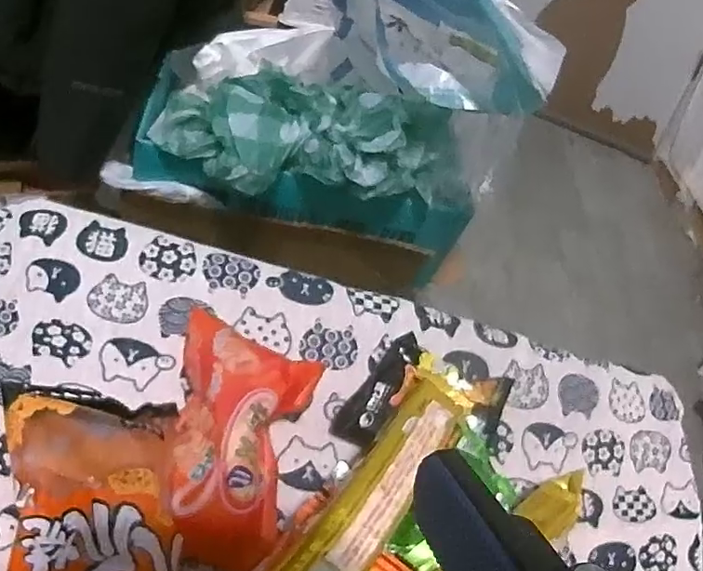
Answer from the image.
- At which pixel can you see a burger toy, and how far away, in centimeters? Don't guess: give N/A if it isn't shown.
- N/A
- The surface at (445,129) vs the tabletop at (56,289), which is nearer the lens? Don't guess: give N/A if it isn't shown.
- The tabletop at (56,289) is the nearer one.
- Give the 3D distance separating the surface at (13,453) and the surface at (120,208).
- 35.8 centimetres or so.
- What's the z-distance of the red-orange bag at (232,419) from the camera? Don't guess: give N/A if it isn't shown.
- I'd estimate 29.6 centimetres.
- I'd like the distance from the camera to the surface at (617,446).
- The camera is 40.9 centimetres from the surface at (617,446).
